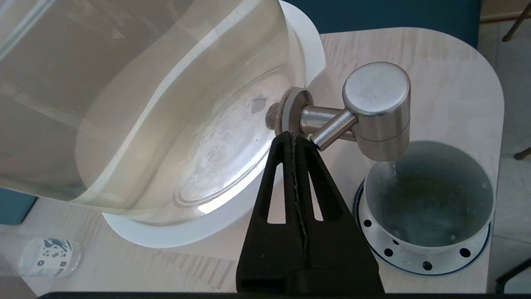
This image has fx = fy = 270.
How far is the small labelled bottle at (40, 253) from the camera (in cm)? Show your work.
Actual size ≈ 7.2 cm
Opposite edges: (40, 237), (40, 276)
Size in pixels = 276 - 237 = 39 px
Distance = focal length × actual size / size in pixels = 270 × 7.2 / 39 = 49.8 cm
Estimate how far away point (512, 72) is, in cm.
97.7
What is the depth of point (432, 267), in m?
0.251
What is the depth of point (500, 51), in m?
1.023
